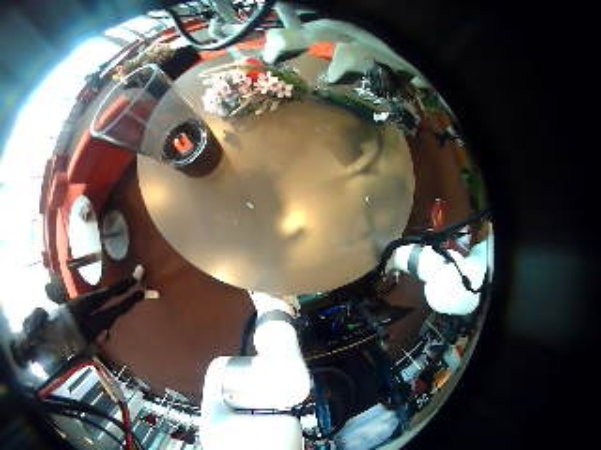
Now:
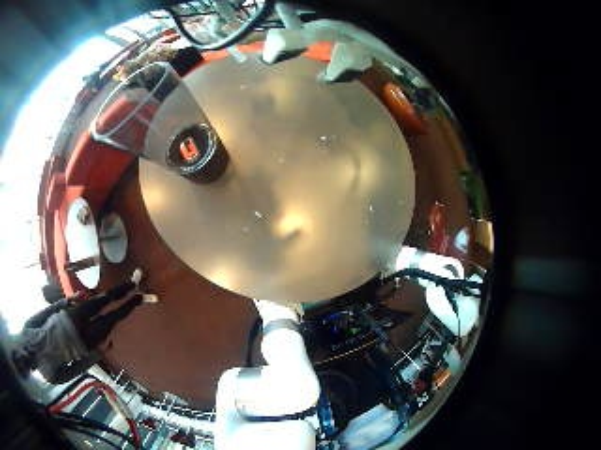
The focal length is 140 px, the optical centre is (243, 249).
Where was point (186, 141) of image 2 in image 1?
[180, 136]
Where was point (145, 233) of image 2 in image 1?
[146, 230]
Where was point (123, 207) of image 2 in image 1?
[124, 205]
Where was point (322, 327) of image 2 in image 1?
[319, 322]
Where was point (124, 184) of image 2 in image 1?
[125, 183]
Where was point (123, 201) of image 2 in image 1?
[124, 200]
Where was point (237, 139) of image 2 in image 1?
[236, 135]
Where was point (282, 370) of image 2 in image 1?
[273, 360]
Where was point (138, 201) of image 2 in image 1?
[138, 199]
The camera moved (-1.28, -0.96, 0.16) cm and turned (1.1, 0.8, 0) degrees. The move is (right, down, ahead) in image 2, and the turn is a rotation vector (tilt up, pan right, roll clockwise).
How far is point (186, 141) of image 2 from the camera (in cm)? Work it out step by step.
In image 1: (180, 136)
Lens distortion: too large to triangulate
Depth by eye ≈ 17.7 cm
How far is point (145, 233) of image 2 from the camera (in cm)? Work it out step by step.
In image 1: (146, 230)
Lens distortion: too large to triangulate
Depth by eye ≈ 125.8 cm
